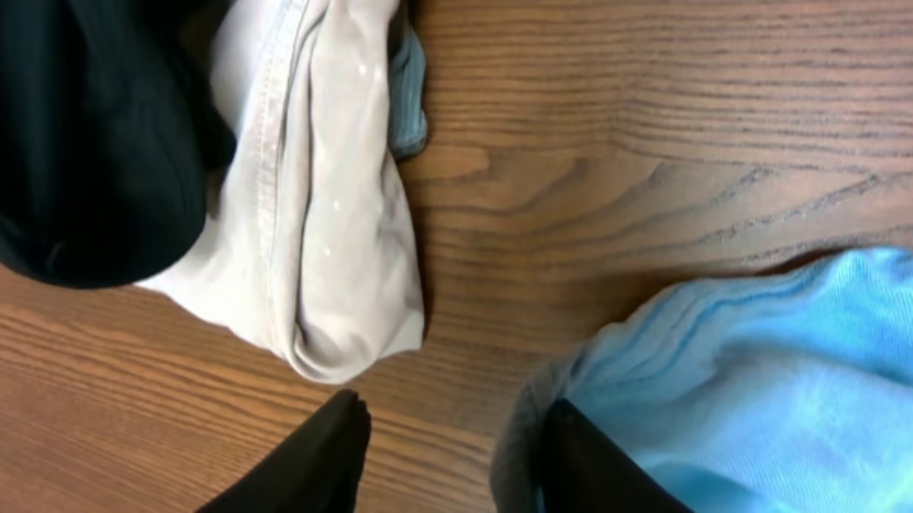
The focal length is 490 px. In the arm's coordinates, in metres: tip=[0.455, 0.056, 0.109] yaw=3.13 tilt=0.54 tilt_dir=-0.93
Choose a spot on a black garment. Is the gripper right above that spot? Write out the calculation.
Black garment: at (99, 135)
Spot straight below the gripper: (544, 317)
Offset right in the image: about -0.125 m
Offset up in the image: about 0.064 m
Image right, in the arm's axes = (cos(yaw), sin(yaw)) = (cos(3.13), sin(3.13)) = (-1.000, 0.012)
Image up, in the arm's axes = (-sin(yaw), cos(yaw)) = (-0.012, -1.000)
Move = offset right * image right + offset up * image up = -0.125 * (-1.000, 0.012) + 0.064 * (-0.012, -1.000) = (0.124, -0.066) m
Goal = tip + move = (0.455, 0.056) + (0.124, -0.066) = (0.579, -0.010) m
Length of the move = sqrt(0.124^2 + (-0.066)^2) = 0.140 m
Lined up (within 0.02 m)? 0.140 >= 0.02, so no
